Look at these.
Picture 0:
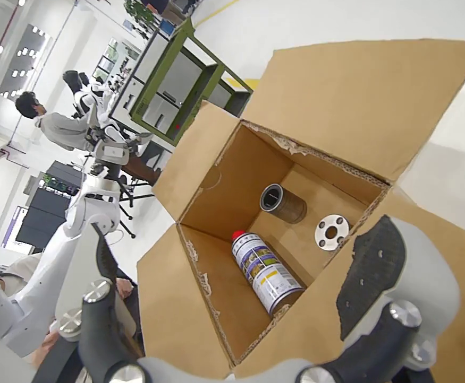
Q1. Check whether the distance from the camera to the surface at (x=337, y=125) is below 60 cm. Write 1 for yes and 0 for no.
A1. 1

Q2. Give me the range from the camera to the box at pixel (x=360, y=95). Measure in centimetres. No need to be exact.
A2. Approx. 25 cm

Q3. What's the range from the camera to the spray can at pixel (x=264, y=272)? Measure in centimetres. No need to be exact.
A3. Approx. 39 cm

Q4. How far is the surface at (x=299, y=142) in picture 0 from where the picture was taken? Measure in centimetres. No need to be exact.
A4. Approx. 31 cm

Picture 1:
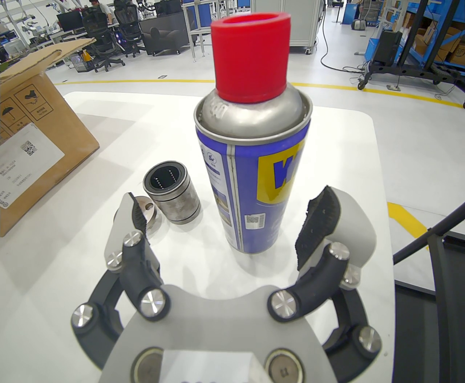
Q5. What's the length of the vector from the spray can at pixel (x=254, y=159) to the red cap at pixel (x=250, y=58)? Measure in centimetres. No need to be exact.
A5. Approx. 4 cm

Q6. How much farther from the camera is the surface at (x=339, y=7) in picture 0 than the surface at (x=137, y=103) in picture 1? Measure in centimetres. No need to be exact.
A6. 131 cm

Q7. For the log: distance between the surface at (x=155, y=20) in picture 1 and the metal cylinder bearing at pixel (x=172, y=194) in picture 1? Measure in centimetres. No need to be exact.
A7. Approx. 461 cm

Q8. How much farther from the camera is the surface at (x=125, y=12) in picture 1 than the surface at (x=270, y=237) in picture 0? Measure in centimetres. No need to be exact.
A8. 292 cm

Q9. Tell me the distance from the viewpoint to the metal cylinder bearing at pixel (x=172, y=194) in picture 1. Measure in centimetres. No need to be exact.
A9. Approx. 18 cm

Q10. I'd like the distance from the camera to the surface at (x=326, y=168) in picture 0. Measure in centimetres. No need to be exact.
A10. Approx. 32 cm

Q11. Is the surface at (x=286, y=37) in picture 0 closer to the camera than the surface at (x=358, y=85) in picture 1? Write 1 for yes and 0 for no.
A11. 0

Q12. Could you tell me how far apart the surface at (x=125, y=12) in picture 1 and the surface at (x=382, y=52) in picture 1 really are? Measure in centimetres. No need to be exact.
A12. Approx. 476 cm

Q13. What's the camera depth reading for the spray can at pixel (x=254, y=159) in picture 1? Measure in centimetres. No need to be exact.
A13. Approx. 8 cm

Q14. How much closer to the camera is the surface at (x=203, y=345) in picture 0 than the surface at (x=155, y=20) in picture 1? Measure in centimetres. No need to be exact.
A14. 292 cm

